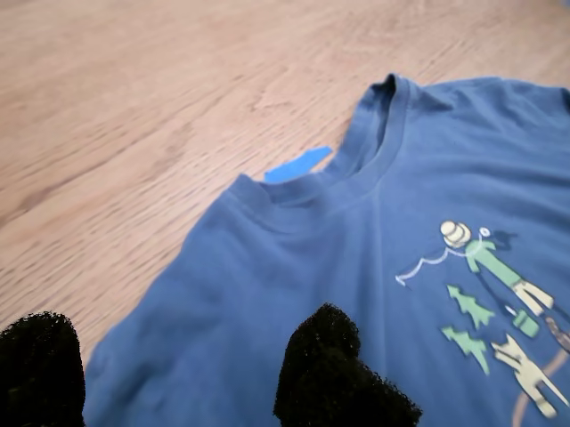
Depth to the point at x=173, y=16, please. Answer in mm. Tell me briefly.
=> Looks like 311 millimetres.
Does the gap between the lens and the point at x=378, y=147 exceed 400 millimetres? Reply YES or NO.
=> NO
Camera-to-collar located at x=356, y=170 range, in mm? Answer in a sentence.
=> It's 229 millimetres away.
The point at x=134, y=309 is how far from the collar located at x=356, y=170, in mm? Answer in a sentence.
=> They're about 168 millimetres apart.
